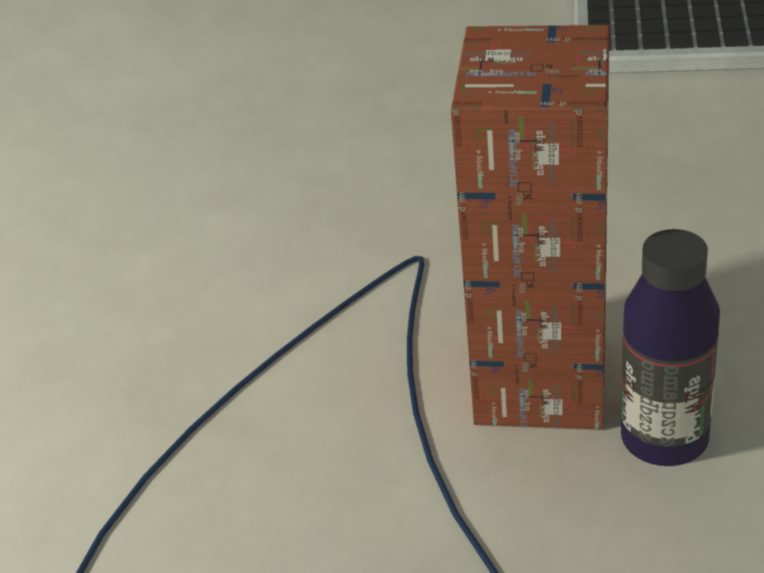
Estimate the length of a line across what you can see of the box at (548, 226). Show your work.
Actual size ≈ 6.9 cm
Endpoints: (459, 225), (606, 227)
Size in the image = sqrt((606 - 459)^2 + (227 - 225)^2) = 147 px
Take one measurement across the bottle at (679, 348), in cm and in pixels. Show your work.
Actual size ≈ 4.5 cm
Endpoints: (622, 345), (716, 350)
Size in the image = sqrt((716 - 622)^2 + (350 - 345)^2) = 94 px
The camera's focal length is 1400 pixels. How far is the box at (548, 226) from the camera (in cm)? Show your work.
Depth = focal length * actual size / size in the image = 1400 * 6.9 / 147 = 65.7 cm
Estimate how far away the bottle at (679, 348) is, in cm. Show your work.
Depth = focal length * actual size / size in the image = 1400 * 4.5 / 94 = 67.0 cm
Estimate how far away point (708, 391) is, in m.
0.692
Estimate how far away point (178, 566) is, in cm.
69.6
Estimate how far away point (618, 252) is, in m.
0.848
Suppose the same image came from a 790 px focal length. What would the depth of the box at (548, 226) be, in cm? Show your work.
Depth = focal length * actual size / size in the image = 790 * 6.9 / 147 = 37.1 cm
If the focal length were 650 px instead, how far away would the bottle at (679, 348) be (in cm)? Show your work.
Depth = focal length * actual size / size in the image = 650 * 4.5 / 94 = 31.1 cm
